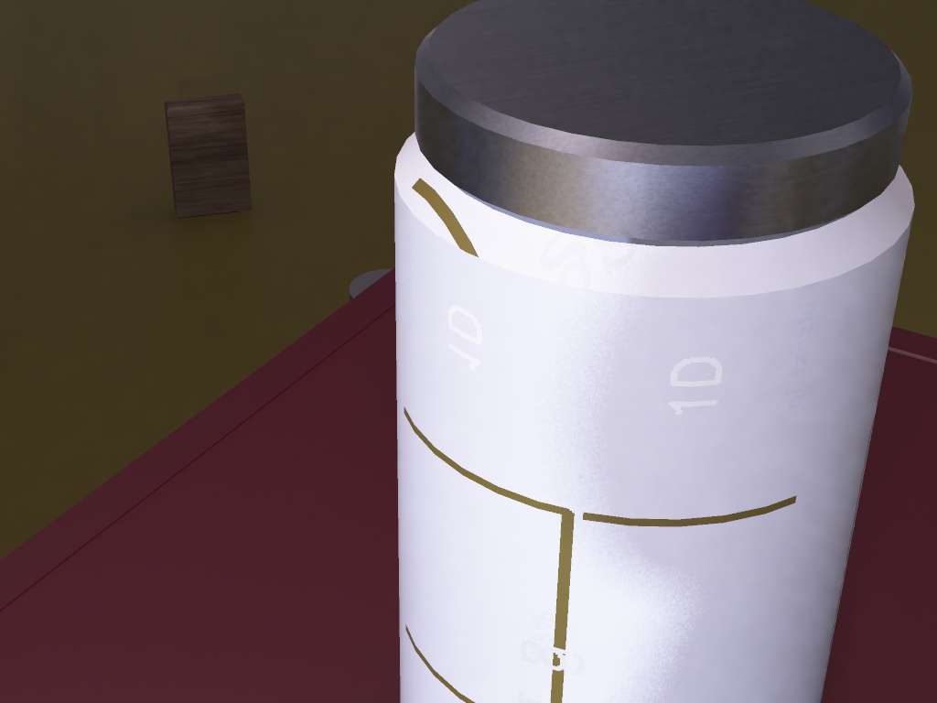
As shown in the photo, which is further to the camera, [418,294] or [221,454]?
[221,454]

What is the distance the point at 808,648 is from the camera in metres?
0.254

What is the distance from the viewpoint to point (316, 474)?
0.376 metres

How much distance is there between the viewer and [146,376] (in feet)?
8.248

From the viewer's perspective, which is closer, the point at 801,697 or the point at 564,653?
the point at 564,653

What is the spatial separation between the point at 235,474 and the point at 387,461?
3.8 cm

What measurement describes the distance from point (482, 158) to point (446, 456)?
0.051 metres

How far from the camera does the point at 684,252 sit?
8.07 inches

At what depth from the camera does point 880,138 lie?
0.209 metres

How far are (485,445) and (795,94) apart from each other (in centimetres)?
6.9

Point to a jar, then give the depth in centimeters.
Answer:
(640,345), 20.8 centimeters

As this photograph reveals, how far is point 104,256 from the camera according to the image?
9.421ft

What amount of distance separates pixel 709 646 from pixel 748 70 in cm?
9.0

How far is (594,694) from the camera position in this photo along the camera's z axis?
243mm

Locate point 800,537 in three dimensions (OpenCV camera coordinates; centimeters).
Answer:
(5.2, 2.9, 23.5)

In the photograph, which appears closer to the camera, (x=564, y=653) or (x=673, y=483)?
(x=673, y=483)

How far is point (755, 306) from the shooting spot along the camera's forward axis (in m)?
0.206

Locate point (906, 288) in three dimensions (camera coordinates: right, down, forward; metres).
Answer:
(0.819, -0.117, 2.812)
